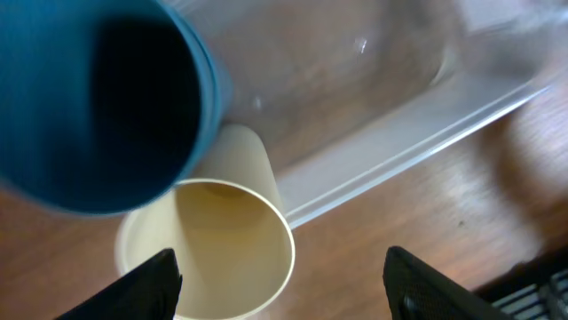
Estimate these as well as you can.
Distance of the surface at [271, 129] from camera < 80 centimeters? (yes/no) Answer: yes
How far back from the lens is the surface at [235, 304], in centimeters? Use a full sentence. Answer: The surface at [235, 304] lies at roughly 17.3 centimeters from the camera.
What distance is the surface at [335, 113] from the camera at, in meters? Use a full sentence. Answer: The surface at [335, 113] sits 0.310 meters from the camera.
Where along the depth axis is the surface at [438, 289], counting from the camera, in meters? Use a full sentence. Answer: The camera is separated from the surface at [438, 289] by 0.065 meters.
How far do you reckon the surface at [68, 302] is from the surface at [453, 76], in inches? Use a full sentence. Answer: The segment joining the surface at [68, 302] and the surface at [453, 76] has a length of 20.6 inches.
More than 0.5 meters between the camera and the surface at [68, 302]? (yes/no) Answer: no
